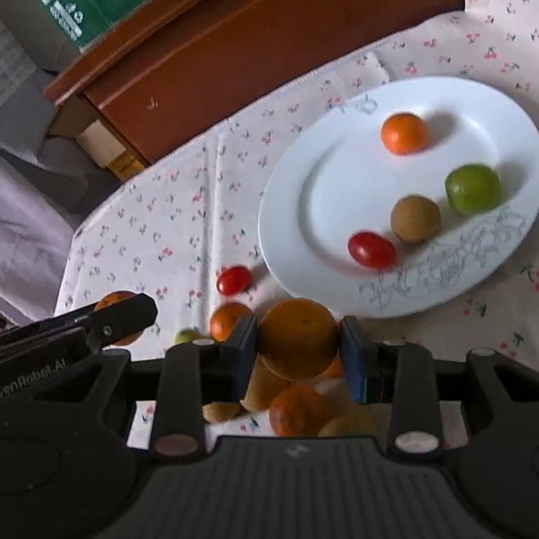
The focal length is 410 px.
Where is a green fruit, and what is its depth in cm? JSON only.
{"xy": [473, 190], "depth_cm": 21.1}
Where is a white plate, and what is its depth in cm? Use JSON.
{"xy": [336, 185], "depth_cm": 30.0}
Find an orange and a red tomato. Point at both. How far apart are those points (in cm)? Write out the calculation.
Orange: at (299, 331), depth ≈ 13.3 cm
Red tomato: at (370, 249), depth ≈ 23.0 cm
Offset across the image ≈ 4.6 cm
Depth offset = 23.0 − 13.3 = 9.7 cm
Straight-line distance = √(offset across the image² + depth offset²) = √(4.6² + 9.7²) = 10.7 cm
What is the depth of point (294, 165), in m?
0.326
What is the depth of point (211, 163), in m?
0.417
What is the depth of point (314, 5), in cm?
36.2
